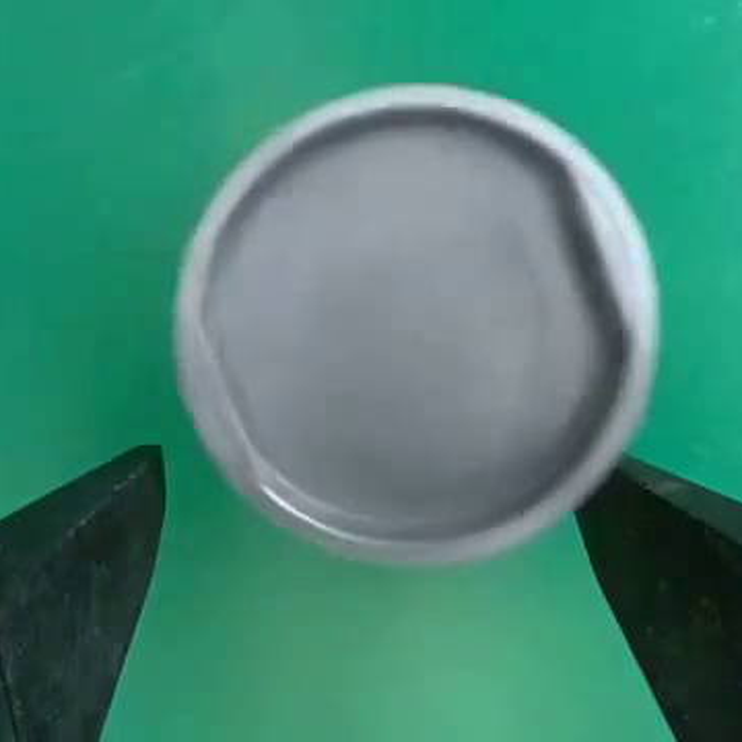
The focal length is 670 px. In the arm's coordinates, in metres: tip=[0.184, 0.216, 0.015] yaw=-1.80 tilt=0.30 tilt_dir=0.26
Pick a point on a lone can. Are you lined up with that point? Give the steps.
Lone can: at (417, 320)
Spot straight below the gripper: (386, 480)
Offset right in the image: about 0.004 m
Offset up in the image: about 0.027 m
Image right, in the arm's axes = (cos(yaw), sin(yaw)) = (cos(-1.80), sin(-1.80)) = (-0.227, -0.974)
Image up, in the arm's axes = (-sin(yaw), cos(yaw)) = (0.974, -0.227)
Move = offset right * image right + offset up * image up = 0.004 * (-0.227, -0.974) + 0.027 * (0.974, -0.227) = (0.025, -0.010) m
New position = tip + move = (0.184, 0.216) + (0.025, -0.010) = (0.209, 0.206) m
Distance to move = sqrt(0.025^2 + (-0.010)^2) = 0.027 m
Lined up (within 0.02 m)? 0.027 >= 0.02, so no
